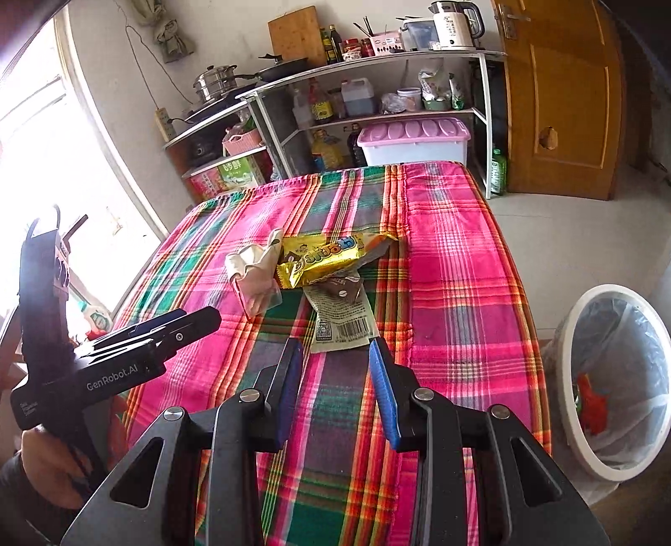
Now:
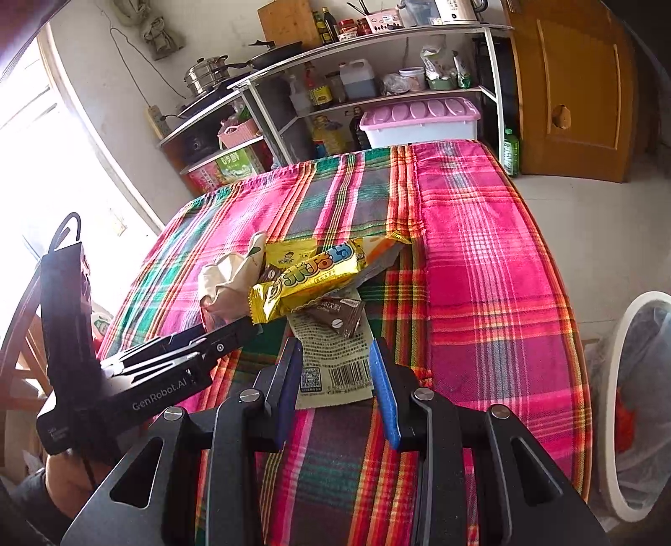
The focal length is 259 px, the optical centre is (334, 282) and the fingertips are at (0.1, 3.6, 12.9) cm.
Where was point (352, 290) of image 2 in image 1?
[353, 271]
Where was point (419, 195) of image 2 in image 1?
[406, 206]
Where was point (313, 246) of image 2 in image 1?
[322, 240]
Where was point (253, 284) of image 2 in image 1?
[276, 265]
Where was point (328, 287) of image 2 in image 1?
[337, 267]
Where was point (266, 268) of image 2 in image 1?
[284, 255]
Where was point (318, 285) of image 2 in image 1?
[330, 264]
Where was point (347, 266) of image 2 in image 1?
[351, 252]
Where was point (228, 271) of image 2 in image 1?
[250, 258]
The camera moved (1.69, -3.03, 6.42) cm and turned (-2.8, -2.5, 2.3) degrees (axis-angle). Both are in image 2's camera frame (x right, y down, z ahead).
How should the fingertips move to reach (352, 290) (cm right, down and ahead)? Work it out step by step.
In image 1: (353, 271)
Lens distortion: small
Without the rotation = (353, 271) rotated by (2.8, 2.5, -2.3) degrees = (364, 257)
Disparity in y = 257 - 290 = -33 px
Pixels from centre = 257 - 282 = -25 px
Depth = (focal length * move down - pixels from centre * move ahead) / disparity = (259 * (-3.03) - (-25) * 6.42) / (-33) = (-784.77 - (-160.5)) / (-33) = -624.27 / (-33) = 18.9 cm
Right of the camera = (x - centre x) * depth / focal length = (352 - 334) * 18.9 / 259 = 1.3 cm
Down from the camera = (y - centre y) * depth / focal length = (290 - 282) * 18.9 / 259 = 0.6 cm
From the fingertips = (right, down, depth) - fingertips = (1.3, 0.6, 18.9) - (0.1, 3.6, 12.9) = (1.2, -3.0, 6.0) cm
Would the fingertips close on that exact spot? no
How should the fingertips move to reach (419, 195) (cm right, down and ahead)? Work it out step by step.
In image 1: (406, 206)
Lens distortion: small
Without the rotation = (406, 206) rotated by (2.8, 2.5, -2.3) degrees = (416, 188)
Disparity in y = 188 - 195 = -7 px, too small to triangulate
Depth by eye ≈ 24.2 cm
Right of the camera ≈ 8.7 cm
Down from the camera ≈ -8.8 cm
From the fingertips = (right, down, depth) - fingertips = (8.7, -8.8, 24.2) - (0.1, 3.6, 12.9) = (8.6, -12.4, 11.3) cm
Would the fingertips close on that exact spot? no
